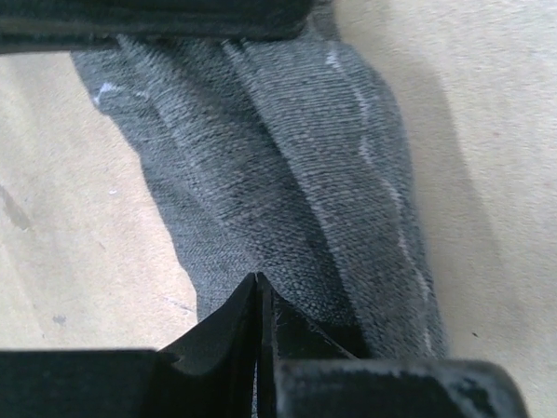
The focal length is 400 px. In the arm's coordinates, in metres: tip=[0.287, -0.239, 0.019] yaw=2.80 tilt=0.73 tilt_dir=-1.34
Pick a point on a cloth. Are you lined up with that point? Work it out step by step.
Cloth: pixel (259, 122)
Going straight down, the gripper lands at: (275, 274)
Error right in the picture ~ 0.018 m, ignoring height (the point only appears left of the landing spot because of the viewpoint)
Error up in the picture ~ 0.058 m
Picture right, in the arm's axes = (cos(yaw), sin(yaw)) = (cos(2.80), sin(2.80)) = (-0.942, 0.335)
Picture up, in the arm's axes = (-sin(yaw), cos(yaw)) = (-0.335, -0.942)
Move = error right * picture right + error up * picture up = 0.018 * (-0.942, 0.335) + 0.058 * (-0.335, -0.942) = (-0.036, -0.049) m
Goal = tip + move = (0.287, -0.239) + (-0.036, -0.049) = (0.251, -0.288) m
Distance to move = sqrt((-0.036)**2 + (-0.049)**2) = 0.061 m
Lined up (within 0.02 m)? 0.061 >= 0.02, so no
